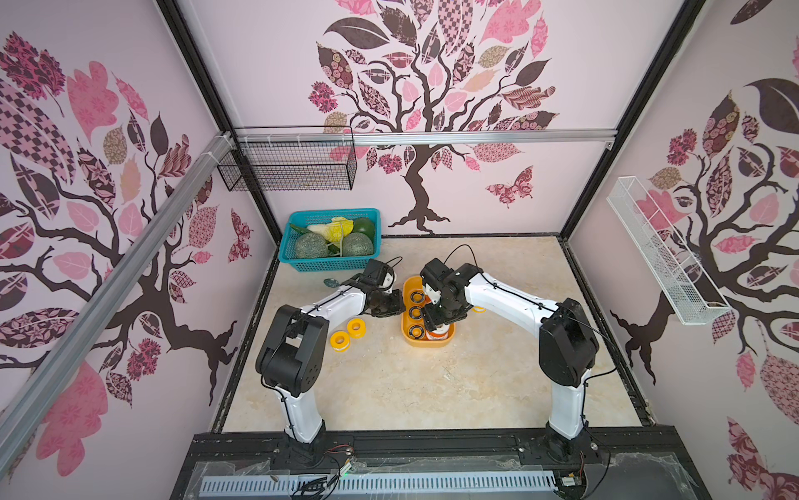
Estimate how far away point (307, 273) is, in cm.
111.1
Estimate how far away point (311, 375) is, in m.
0.515
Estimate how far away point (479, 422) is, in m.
0.795
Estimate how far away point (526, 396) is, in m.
0.839
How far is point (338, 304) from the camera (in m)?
0.602
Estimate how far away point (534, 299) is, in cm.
55.3
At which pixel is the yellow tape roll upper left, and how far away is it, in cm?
(357, 328), 96.2 cm
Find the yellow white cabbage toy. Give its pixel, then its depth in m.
(333, 232), 1.131 m
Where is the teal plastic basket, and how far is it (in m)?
(289, 258), 1.087 m
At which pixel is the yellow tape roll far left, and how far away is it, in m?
(340, 341), 0.932 m
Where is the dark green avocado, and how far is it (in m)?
(365, 225), 1.158 m
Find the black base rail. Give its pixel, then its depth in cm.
(263, 463), 73.4 cm
